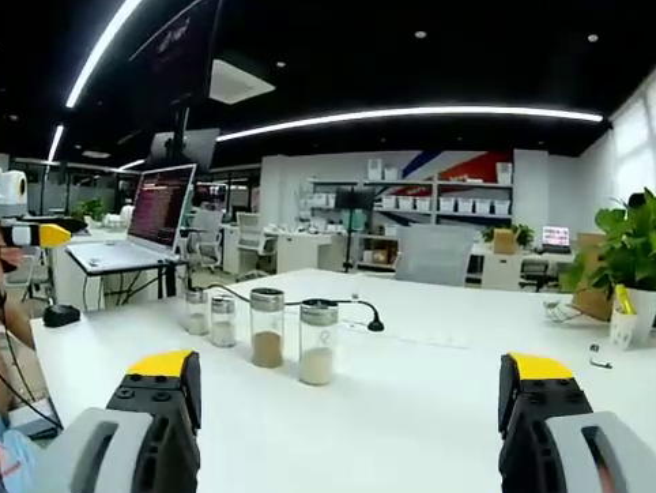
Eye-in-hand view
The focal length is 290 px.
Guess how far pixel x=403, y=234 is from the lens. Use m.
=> 1.75 m
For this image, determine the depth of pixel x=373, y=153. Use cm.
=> 529 cm
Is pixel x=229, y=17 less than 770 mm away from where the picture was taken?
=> No
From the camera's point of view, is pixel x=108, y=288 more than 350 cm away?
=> No
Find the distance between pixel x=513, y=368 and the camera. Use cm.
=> 9 cm
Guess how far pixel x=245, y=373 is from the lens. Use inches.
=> 16 in
